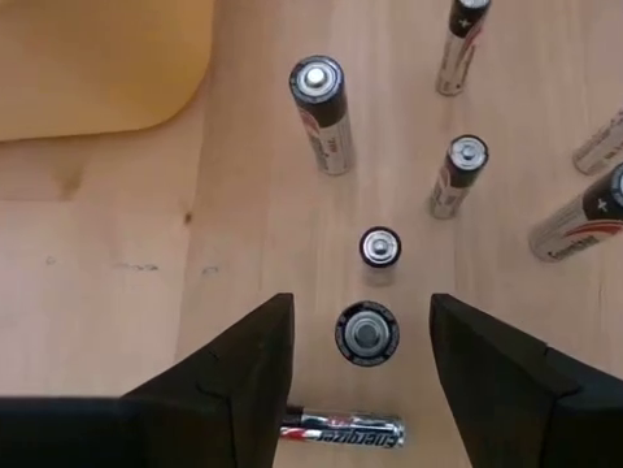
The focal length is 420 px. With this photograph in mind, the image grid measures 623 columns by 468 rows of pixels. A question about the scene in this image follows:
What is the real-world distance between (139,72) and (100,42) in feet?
0.06

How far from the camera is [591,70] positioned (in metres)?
0.14

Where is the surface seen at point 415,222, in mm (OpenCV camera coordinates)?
(36, -4, 141)

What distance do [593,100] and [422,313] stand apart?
96mm

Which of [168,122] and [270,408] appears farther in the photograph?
[168,122]

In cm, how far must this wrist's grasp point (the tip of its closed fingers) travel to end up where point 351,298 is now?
3.0

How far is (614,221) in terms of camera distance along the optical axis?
93mm

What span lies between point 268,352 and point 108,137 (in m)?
0.13

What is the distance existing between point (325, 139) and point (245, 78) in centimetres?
5.9

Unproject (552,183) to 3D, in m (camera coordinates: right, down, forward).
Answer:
(0.081, -0.017, 0.138)

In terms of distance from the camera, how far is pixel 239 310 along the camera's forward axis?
0.470ft

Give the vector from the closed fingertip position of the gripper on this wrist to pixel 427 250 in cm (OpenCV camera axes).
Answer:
(2.3, -1.5, 3.0)

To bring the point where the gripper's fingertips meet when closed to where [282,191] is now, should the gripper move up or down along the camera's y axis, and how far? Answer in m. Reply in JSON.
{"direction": "up", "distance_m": 0.035}

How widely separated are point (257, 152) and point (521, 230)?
0.314 ft

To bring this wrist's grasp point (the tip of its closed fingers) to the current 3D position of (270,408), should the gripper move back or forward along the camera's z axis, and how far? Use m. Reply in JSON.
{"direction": "back", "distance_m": 0.031}

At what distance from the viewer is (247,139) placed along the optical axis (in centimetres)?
15.8

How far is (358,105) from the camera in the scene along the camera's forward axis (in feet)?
0.51

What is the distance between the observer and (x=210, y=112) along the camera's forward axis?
162 mm

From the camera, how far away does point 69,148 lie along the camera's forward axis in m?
0.17

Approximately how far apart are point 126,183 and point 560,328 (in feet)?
0.52

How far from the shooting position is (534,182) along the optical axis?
139 millimetres

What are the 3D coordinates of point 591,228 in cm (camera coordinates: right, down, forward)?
(7.0, -0.1, 10.1)

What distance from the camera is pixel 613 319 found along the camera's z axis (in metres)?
0.12

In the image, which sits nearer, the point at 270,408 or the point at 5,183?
the point at 270,408

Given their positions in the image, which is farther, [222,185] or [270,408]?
[222,185]

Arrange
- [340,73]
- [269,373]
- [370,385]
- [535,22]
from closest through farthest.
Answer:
1. [269,373]
2. [340,73]
3. [370,385]
4. [535,22]

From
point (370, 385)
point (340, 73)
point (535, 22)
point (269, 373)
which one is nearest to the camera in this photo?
point (269, 373)
